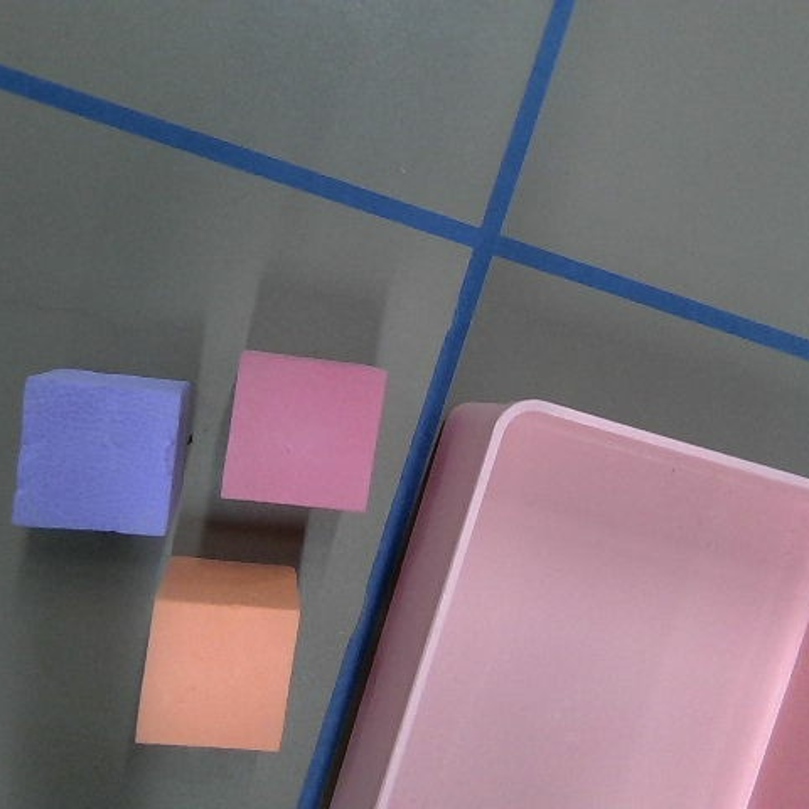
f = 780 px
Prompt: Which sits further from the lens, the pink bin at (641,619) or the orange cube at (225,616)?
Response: pink bin

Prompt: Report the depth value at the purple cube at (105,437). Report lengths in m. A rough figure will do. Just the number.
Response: 0.30

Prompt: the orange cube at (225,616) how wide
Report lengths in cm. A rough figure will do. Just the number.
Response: 6

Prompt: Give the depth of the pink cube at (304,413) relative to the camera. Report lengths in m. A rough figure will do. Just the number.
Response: 0.31

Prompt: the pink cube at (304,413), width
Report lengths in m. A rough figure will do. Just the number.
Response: 0.06

